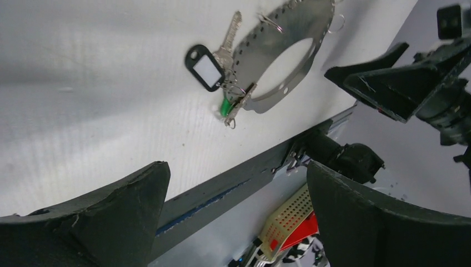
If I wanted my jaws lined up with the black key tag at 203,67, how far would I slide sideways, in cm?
Left 2.7 centimetres.

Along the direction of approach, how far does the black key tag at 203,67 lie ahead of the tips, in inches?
~3.3 inches.

